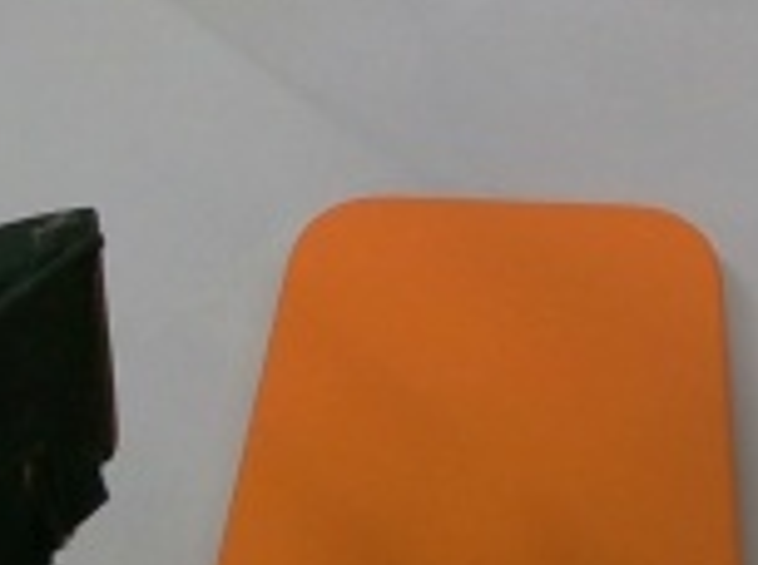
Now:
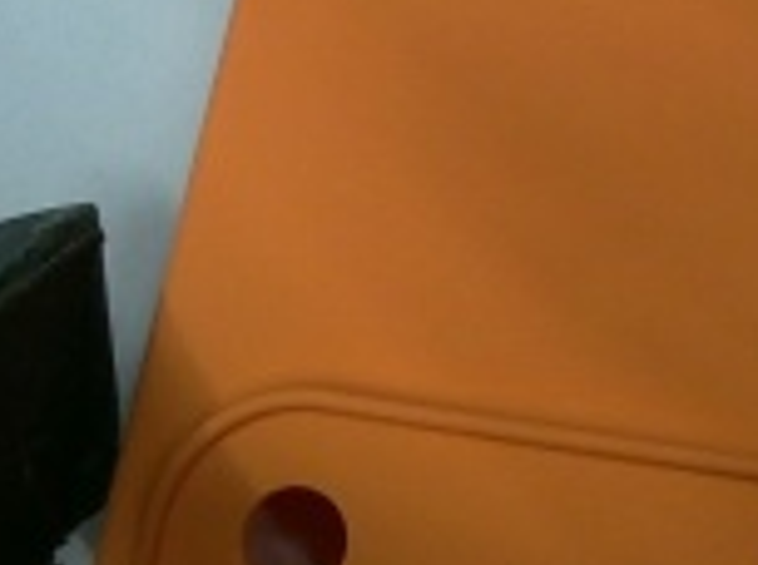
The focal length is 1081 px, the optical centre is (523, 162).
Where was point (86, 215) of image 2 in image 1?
on the gripper
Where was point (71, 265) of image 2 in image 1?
on the gripper
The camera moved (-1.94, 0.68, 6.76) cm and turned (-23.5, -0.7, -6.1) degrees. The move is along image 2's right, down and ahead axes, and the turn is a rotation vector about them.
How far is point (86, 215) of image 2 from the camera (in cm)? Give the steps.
In image 1: it moves with the camera, so can't triangulate
Estimated depth ≈ 7.8 cm
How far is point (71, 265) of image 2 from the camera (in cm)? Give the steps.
In image 1: it moves with the camera, so can't triangulate
Estimated depth ≈ 7.4 cm
